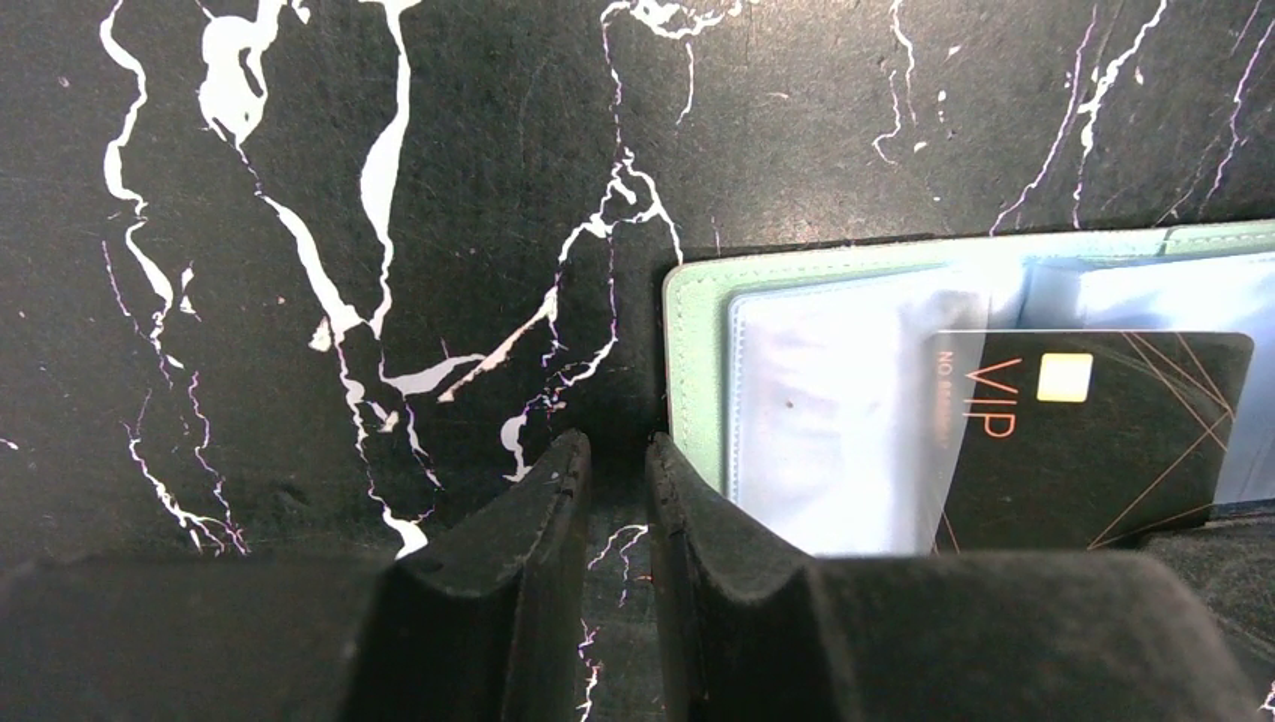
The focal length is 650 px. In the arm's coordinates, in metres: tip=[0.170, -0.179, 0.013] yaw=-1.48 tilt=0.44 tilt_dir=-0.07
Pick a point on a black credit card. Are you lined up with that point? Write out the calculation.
Black credit card: at (1105, 444)
Spot straight below the gripper: (615, 442)
Offset right in the image ≈ 0.099 m
Offset up in the image ≈ 0.010 m
Image right, in the arm's axes = (cos(yaw), sin(yaw)) = (cos(-1.48), sin(-1.48)) = (0.091, -0.996)
Image up, in the arm's axes = (-sin(yaw), cos(yaw)) = (0.996, 0.091)
Move = offset right · image right + offset up · image up = 0.099 · (0.091, -0.996) + 0.010 · (0.996, 0.091) = (0.019, -0.098) m
New position = tip + move = (0.170, -0.179) + (0.019, -0.098) = (0.189, -0.277) m
Distance to move = √(0.019² + (-0.098)²) = 0.100 m
Lined up (within 0.02 m)? 0.100 ≥ 0.02, so no
